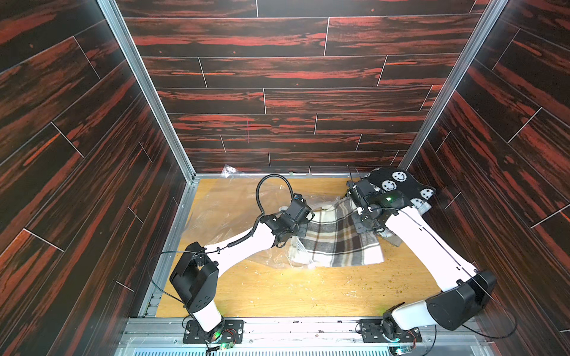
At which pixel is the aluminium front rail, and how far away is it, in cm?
(261, 337), 74.4 cm
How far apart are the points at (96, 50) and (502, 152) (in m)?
1.265
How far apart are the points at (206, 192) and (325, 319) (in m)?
0.812
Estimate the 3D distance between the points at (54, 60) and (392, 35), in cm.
96.5
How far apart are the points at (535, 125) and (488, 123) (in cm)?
14.8
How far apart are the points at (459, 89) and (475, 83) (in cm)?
9.4
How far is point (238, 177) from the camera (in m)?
1.218
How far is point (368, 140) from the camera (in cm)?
107.3
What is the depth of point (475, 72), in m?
0.770
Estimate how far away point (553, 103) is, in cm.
53.4
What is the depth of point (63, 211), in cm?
54.9
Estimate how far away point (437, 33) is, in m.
0.729
